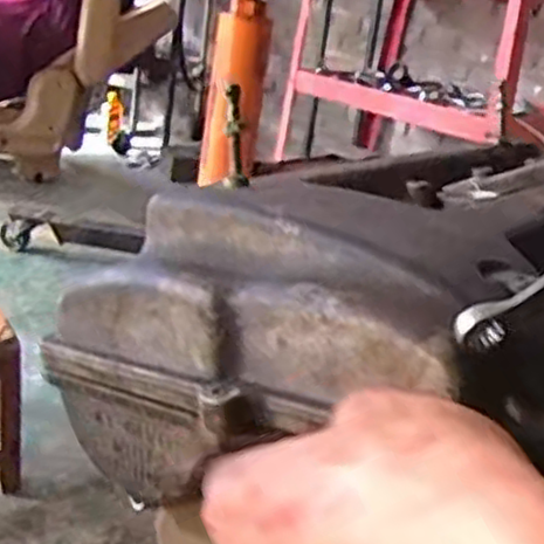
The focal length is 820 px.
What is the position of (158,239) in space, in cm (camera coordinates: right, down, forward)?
(-5.0, -1.4, 35.5)

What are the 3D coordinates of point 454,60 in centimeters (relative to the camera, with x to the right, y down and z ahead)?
(49.0, -57.1, 220.6)

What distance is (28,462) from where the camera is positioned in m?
1.141

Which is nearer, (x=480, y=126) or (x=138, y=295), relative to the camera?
(x=138, y=295)

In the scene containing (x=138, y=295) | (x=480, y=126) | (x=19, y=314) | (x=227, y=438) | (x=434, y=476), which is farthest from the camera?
(x=480, y=126)

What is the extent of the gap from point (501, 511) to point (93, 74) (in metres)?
2.344

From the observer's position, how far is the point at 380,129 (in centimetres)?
228.2

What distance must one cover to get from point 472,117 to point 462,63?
1.660 feet

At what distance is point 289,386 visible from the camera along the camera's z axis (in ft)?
0.968

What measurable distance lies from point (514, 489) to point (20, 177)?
91.72 inches

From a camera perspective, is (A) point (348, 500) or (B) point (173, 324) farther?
(B) point (173, 324)

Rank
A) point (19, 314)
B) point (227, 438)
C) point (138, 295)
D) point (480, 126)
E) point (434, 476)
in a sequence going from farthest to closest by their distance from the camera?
point (480, 126)
point (19, 314)
point (138, 295)
point (227, 438)
point (434, 476)

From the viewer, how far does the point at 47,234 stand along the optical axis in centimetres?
185.2

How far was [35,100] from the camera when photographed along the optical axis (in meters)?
2.199

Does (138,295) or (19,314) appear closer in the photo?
(138,295)

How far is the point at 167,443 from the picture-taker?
1.085 feet

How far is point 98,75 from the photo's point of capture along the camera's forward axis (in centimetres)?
236.5

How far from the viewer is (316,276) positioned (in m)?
0.305

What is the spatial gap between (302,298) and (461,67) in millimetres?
2039

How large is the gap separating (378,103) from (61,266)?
0.882m

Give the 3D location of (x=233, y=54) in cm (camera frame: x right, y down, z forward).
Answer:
(-7.8, -44.0, 162.6)

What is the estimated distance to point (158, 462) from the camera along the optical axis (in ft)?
1.103

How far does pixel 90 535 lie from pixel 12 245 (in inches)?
38.25
